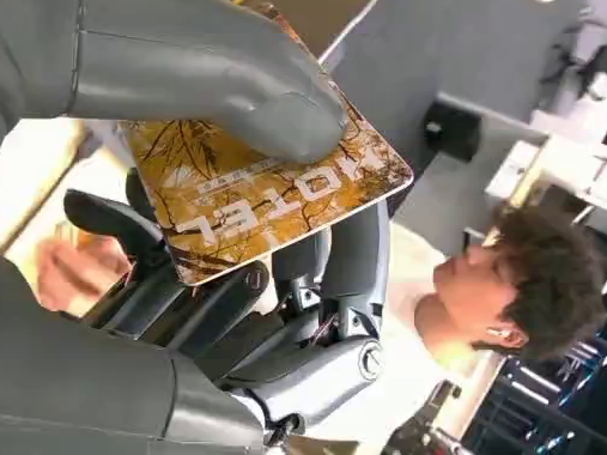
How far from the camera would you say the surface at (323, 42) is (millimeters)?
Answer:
About 345 millimeters
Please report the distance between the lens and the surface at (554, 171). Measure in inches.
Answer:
About 129.2 inches
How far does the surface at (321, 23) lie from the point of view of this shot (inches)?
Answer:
About 14.3 inches
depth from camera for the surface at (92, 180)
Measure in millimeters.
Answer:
About 545 millimeters
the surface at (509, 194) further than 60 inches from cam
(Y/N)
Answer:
Y
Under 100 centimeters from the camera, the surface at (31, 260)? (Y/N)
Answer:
Y
